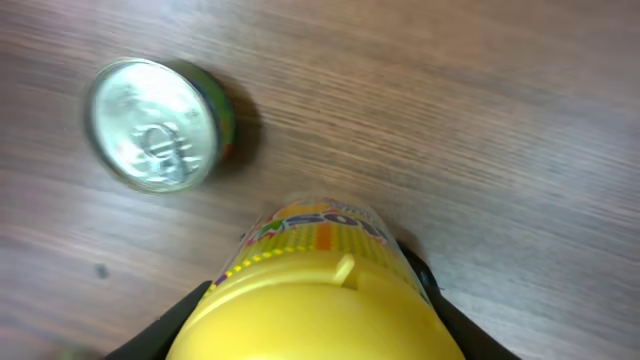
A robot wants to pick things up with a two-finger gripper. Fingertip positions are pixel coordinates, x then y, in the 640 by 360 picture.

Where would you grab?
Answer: [[133, 50], [206, 186]]

